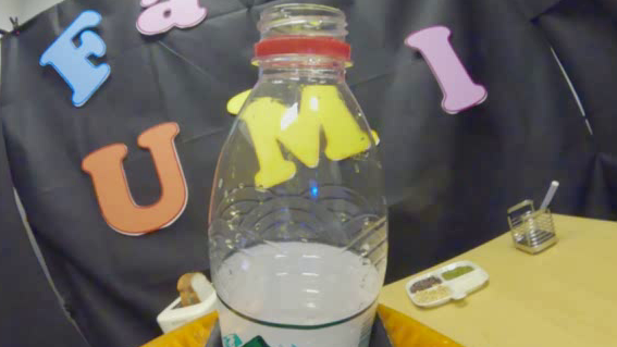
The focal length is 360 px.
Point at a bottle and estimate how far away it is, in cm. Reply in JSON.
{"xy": [297, 237], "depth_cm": 10.2}
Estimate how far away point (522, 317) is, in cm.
42.4
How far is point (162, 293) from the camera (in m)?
0.869
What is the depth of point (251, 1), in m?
1.007
